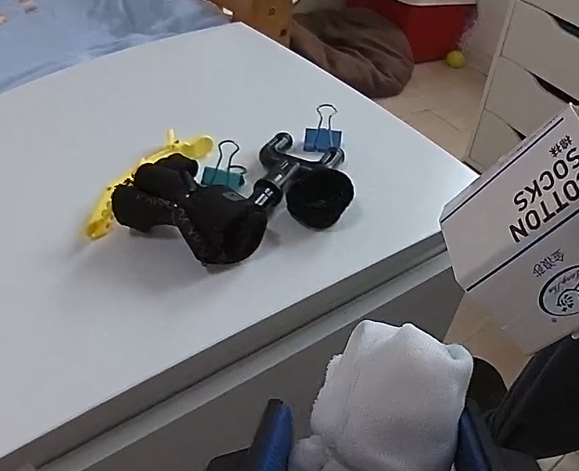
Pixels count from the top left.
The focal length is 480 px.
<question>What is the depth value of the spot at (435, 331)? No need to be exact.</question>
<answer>Around 38 centimeters.</answer>
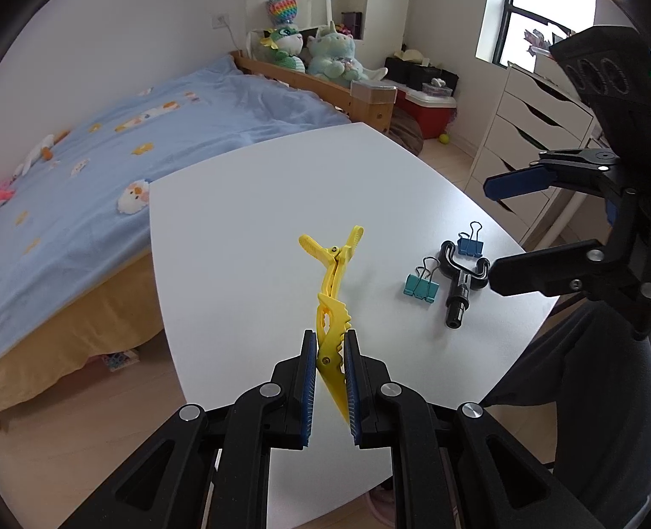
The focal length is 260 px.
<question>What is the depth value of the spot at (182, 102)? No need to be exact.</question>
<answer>Around 75 centimeters.</answer>
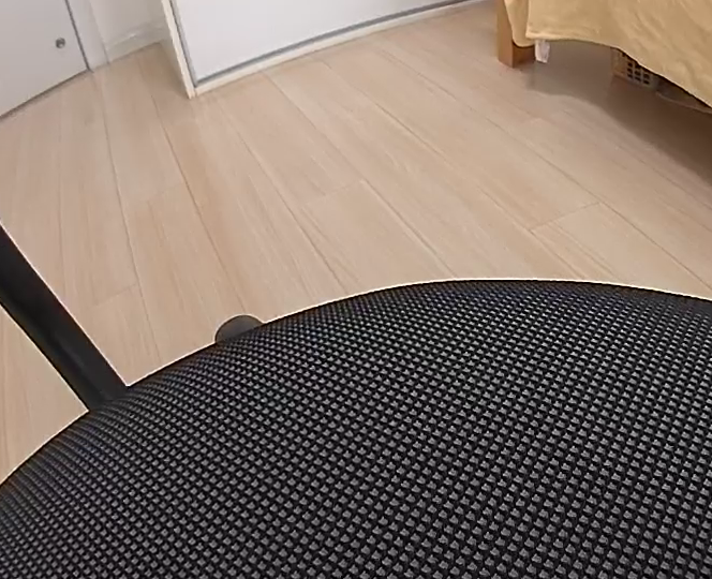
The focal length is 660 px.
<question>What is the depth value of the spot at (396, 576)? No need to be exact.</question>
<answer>Around 11 centimeters.</answer>
